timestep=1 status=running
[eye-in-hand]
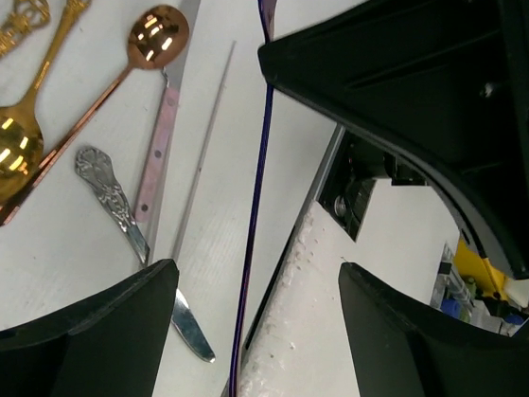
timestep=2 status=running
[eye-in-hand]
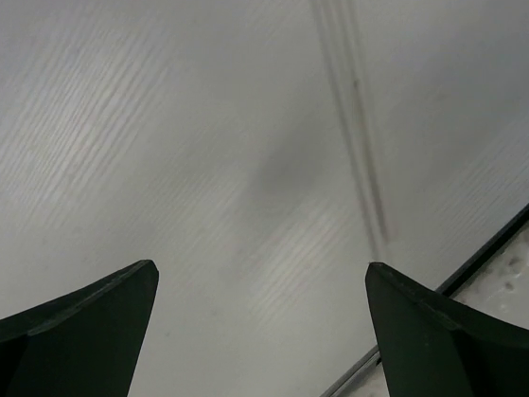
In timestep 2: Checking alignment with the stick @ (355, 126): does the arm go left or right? right
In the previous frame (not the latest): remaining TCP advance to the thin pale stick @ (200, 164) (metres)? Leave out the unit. 0.180
